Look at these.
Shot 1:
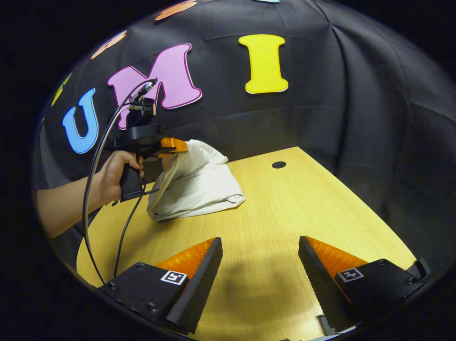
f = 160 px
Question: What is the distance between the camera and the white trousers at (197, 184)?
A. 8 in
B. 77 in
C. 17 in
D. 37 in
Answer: C

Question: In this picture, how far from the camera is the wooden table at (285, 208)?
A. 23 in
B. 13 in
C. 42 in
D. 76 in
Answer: B

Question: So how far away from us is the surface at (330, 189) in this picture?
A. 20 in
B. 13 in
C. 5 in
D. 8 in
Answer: B

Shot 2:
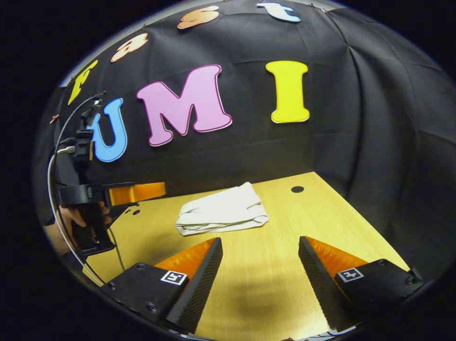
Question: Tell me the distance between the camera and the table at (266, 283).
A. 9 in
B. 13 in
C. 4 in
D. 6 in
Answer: A

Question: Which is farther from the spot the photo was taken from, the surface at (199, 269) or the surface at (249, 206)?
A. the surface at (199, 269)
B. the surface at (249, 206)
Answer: B

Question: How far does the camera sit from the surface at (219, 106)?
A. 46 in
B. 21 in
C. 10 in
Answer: B

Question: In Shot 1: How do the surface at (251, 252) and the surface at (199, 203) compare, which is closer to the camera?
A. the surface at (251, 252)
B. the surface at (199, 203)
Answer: A

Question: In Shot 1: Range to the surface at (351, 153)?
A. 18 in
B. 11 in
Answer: A

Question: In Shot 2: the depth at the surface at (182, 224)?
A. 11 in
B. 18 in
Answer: B

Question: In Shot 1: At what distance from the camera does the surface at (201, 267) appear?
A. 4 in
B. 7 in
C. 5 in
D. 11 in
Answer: A

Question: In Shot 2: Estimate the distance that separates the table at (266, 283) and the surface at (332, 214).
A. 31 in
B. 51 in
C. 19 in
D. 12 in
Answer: D

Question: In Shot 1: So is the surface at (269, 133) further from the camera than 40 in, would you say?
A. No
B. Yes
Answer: A

